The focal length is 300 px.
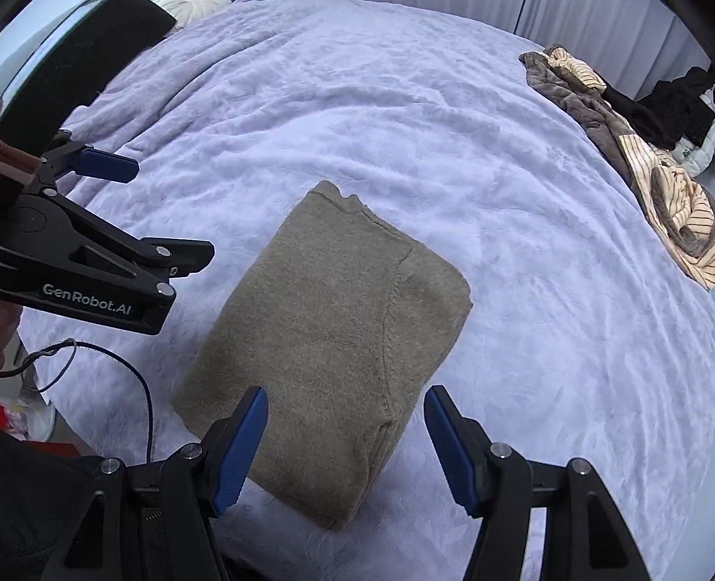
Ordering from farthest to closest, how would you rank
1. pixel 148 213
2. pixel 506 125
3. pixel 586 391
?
pixel 506 125 > pixel 148 213 > pixel 586 391

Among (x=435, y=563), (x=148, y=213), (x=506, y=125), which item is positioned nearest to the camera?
(x=435, y=563)

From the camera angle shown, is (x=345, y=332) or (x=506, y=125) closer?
(x=345, y=332)

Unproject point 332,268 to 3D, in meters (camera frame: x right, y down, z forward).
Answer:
(-0.025, -0.022, 0.303)

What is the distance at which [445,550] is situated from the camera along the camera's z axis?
196 millimetres

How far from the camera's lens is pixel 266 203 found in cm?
37.4

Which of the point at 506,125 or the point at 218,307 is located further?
the point at 506,125

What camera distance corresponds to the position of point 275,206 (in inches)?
14.63

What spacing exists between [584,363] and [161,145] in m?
0.741

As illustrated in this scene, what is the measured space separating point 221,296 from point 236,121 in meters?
0.347

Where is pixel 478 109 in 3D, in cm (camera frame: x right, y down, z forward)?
(23.6, -35.7, 47.2)

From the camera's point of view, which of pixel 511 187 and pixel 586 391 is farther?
pixel 511 187

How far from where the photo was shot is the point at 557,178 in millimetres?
395

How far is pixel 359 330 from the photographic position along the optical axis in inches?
10.73

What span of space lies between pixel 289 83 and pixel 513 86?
0.510 meters

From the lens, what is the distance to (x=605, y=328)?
301 mm

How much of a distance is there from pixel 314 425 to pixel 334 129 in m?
0.424

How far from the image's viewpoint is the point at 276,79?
1.671ft

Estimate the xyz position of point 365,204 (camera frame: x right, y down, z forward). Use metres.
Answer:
(0.010, -0.109, 0.370)

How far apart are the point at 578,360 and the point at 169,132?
737 mm

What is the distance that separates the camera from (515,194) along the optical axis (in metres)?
0.385

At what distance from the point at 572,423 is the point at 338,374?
0.268 m

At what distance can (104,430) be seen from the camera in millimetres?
235
